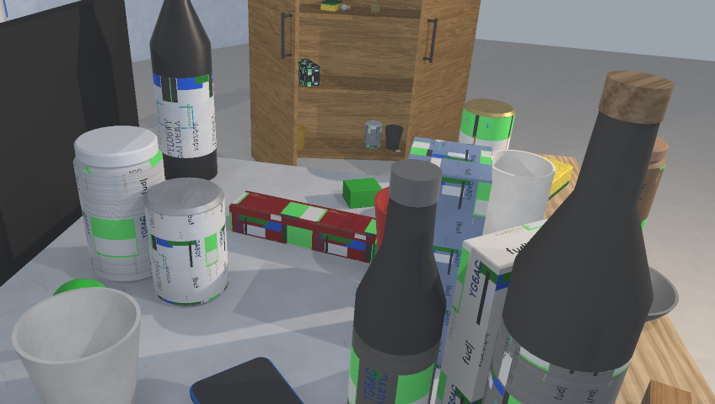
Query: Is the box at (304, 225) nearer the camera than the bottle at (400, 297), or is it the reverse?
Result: bottle
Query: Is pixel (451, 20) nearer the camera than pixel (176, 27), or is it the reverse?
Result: pixel (176, 27)
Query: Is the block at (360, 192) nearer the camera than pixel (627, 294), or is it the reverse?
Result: pixel (627, 294)
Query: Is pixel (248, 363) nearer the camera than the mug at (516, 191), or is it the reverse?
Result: pixel (248, 363)
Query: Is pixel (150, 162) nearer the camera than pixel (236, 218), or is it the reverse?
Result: pixel (150, 162)
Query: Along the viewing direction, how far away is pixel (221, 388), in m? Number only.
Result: 0.477
